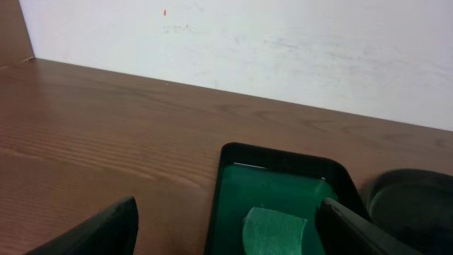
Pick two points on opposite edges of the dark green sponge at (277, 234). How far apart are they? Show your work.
Actual size ~ 6.3 cm
Edge pixels: (243, 229), (301, 239)
Size in the image = sqrt((301 - 243)**2 + (239 - 229)**2) = 59 px
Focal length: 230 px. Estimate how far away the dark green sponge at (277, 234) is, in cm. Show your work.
Distance = focal length * actual size / size in the image = 230 * 6.3 / 59 = 24.6 cm
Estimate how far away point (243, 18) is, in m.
0.520
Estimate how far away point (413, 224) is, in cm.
31.6
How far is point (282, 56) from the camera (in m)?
0.556
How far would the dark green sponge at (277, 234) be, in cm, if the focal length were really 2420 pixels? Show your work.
Distance = focal length * actual size / size in the image = 2420 * 6.3 / 59 = 258.4 cm
